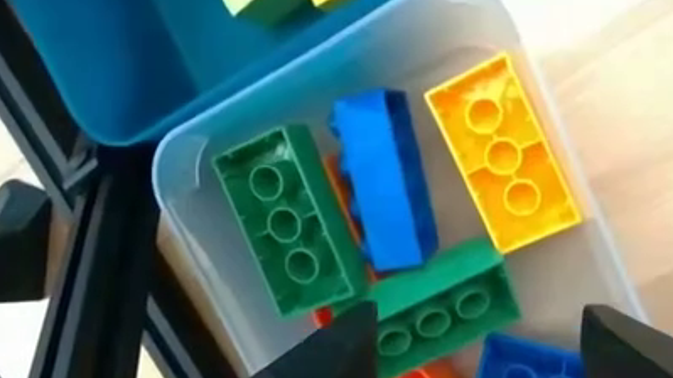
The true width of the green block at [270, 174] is 3.4 centimeters.
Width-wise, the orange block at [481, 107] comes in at 3.0 centimeters.
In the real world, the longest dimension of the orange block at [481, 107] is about 6.1 centimeters.
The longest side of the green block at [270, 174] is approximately 6.4 centimeters.
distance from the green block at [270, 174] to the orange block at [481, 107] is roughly 7.8 centimeters
